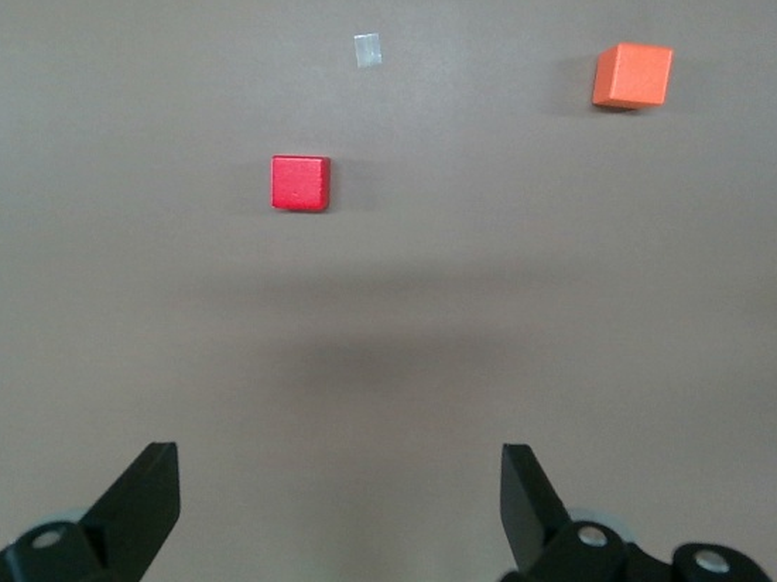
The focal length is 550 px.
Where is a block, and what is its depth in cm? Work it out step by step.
Pixel: (633, 69)
Edges: (596, 70), (667, 81)
Apparent size = sqrt((667 - 596)**2 + (81 - 70)**2) = 72 px
True size ~ 6.2 cm
Depth = focal length * true size / apparent size = 550 * 6.2 / 72 = 47.4 cm
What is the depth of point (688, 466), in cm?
60.1
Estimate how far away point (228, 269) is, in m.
0.572
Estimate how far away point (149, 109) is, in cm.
54.4
